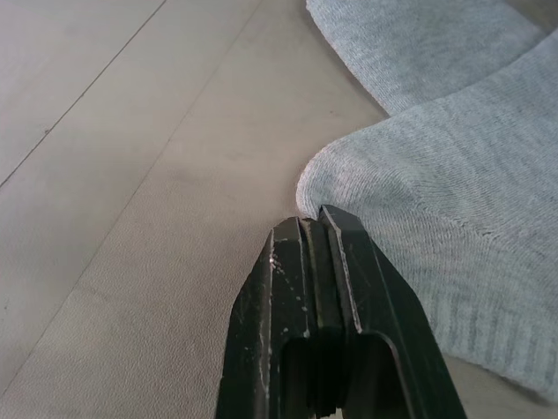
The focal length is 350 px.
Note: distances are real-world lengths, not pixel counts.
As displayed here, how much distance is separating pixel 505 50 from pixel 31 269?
0.17 metres

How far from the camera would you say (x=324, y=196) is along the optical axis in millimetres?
99

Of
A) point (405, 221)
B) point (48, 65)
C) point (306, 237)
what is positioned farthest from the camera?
point (48, 65)

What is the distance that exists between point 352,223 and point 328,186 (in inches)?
0.92

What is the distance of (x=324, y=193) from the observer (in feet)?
0.33

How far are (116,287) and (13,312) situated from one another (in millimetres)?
27

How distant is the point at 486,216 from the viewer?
0.324ft

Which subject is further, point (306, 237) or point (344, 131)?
point (344, 131)

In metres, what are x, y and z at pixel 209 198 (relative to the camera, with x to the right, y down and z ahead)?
(-0.021, -0.003, 0.108)

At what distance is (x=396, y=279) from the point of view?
0.07m

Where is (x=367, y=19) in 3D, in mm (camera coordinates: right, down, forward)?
(34, -74, 134)

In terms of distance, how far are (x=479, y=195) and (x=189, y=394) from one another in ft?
0.31

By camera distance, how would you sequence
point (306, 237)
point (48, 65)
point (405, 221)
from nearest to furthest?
point (306, 237)
point (405, 221)
point (48, 65)

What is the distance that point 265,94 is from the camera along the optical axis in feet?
0.41

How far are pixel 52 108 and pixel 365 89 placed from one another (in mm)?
113

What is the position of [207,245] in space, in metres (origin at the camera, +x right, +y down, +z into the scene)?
(-0.021, 0.010, 0.101)

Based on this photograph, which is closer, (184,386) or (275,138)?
(184,386)

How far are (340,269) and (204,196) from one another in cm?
5.7

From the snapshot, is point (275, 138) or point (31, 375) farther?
point (275, 138)

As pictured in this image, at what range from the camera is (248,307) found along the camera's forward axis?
0.06m

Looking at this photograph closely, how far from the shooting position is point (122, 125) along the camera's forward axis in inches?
4.78

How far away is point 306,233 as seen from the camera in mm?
77

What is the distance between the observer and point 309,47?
135 millimetres
